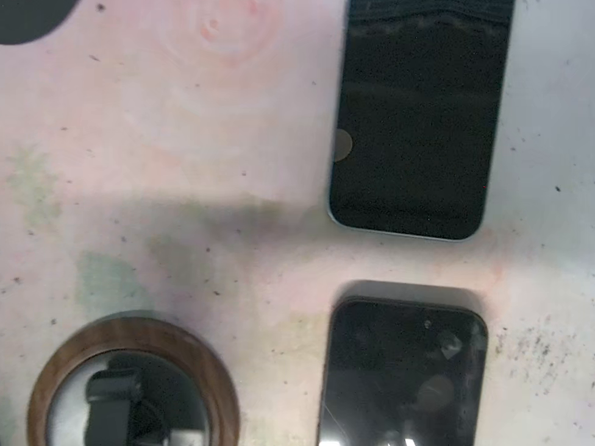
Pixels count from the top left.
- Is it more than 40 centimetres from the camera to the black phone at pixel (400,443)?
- No
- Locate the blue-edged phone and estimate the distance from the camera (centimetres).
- (427,56), 18.2 centimetres
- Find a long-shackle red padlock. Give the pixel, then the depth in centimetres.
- Can't see any long-shackle red padlock
